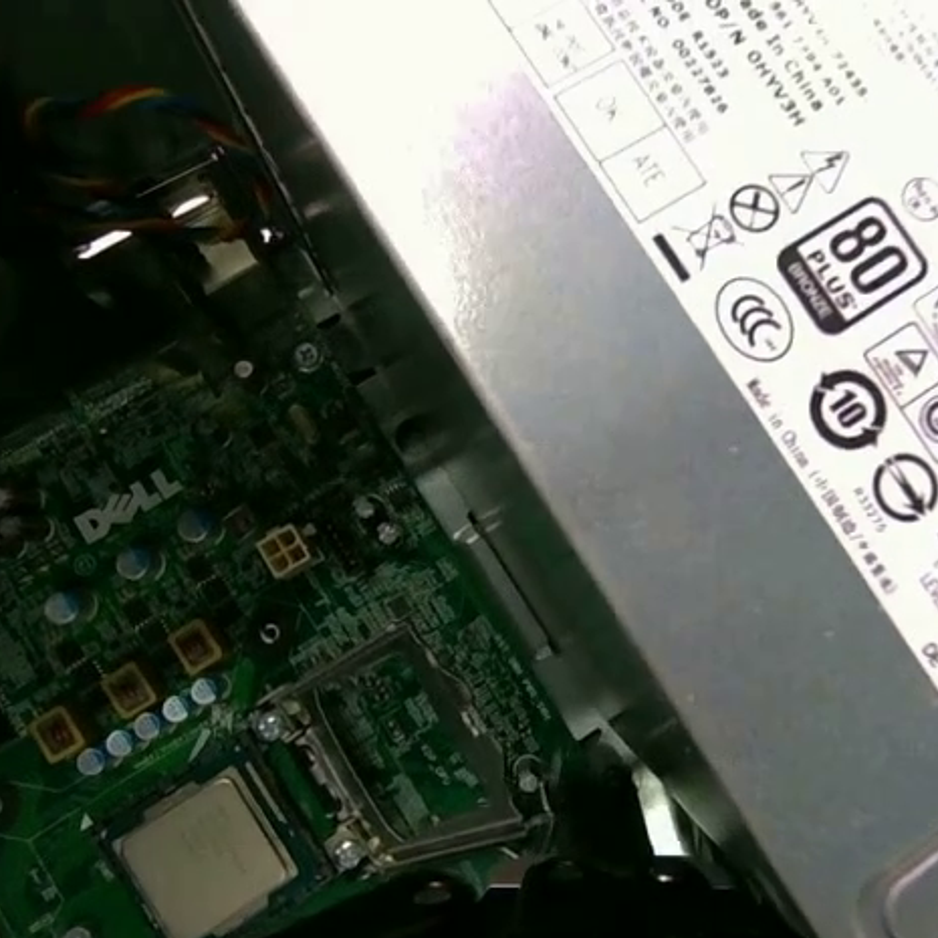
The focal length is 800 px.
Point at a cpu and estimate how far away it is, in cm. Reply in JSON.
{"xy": [210, 858], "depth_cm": 18.6}
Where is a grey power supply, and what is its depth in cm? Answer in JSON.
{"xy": [813, 404], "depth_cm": 6.8}
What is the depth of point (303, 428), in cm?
20.4
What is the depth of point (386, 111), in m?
0.068
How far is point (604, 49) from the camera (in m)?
0.070
